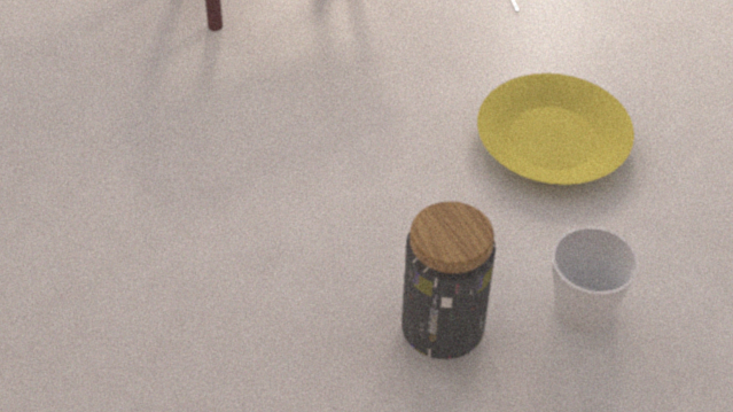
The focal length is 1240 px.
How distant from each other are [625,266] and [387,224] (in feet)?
0.846

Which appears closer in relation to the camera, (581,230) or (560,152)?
(581,230)

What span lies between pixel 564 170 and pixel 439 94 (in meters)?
0.182

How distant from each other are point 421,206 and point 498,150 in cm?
11.1

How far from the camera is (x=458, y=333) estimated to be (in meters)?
1.162

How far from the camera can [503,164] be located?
1.341 m

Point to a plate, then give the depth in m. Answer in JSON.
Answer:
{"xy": [555, 129], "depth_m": 1.405}

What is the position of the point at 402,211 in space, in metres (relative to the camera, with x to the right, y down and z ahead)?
(0.038, 0.006, 1.324)

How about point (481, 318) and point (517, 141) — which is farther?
point (517, 141)

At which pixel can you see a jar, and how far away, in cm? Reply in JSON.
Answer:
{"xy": [447, 279], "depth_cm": 110.1}

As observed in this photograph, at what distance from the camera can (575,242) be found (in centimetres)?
121.6

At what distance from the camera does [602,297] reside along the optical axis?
3.809 feet

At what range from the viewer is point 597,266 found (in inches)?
48.66

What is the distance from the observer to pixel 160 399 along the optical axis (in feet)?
3.823

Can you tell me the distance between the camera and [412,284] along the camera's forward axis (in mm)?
1135

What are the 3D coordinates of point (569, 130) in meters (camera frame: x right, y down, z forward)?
(0.231, -0.086, 1.404)

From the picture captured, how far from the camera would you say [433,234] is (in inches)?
43.70
